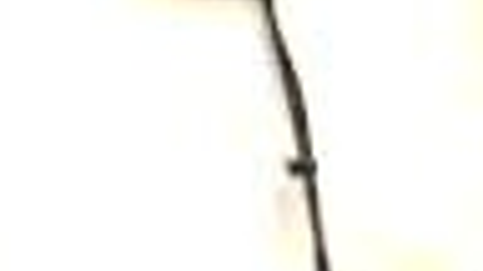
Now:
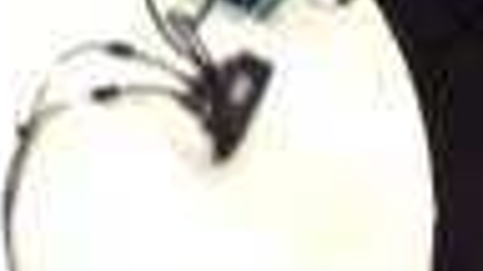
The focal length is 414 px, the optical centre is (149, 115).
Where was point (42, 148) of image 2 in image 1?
out of view
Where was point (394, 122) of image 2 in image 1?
out of view
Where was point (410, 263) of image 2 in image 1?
out of view
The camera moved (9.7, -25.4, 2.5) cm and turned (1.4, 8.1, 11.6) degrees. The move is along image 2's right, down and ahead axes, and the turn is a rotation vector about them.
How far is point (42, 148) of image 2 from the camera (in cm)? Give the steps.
In image 1: out of view, so can't triangulate
Depth ≈ 30.0 cm
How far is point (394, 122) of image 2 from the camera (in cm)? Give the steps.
In image 1: out of view, so can't triangulate
Depth ≈ 37.9 cm
